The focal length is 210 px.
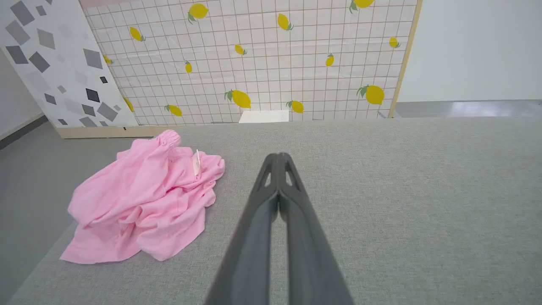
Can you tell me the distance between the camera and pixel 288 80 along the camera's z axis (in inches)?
35.07

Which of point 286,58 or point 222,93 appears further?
point 222,93

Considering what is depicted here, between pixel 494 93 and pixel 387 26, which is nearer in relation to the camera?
pixel 387 26

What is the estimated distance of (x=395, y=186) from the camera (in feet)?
0.895

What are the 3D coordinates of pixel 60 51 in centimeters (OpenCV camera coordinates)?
(-93.1, -40.9, 87.1)

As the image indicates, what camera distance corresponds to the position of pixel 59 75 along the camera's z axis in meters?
0.940

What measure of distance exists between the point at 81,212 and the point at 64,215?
2.711ft

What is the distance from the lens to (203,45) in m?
0.830

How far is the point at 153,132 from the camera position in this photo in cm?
110.1

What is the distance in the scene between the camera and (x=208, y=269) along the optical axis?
0.693ft

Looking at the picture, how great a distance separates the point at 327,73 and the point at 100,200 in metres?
0.849

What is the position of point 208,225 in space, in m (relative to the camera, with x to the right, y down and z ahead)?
(-0.075, 0.101, 0.252)

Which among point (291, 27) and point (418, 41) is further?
point (418, 41)

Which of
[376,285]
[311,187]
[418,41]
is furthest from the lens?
[418,41]

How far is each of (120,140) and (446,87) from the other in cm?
177.0

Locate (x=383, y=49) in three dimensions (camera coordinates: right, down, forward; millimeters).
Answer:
(439, -366, 787)

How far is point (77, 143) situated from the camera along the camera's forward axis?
115.3 cm

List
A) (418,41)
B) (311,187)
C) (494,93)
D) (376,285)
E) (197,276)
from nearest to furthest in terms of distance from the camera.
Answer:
(376,285) < (197,276) < (311,187) < (418,41) < (494,93)

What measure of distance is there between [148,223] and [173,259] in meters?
0.049

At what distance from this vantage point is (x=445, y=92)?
1045 mm

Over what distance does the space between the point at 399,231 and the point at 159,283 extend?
0.857ft

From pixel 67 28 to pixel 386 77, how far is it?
1.343m

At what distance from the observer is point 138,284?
208 mm
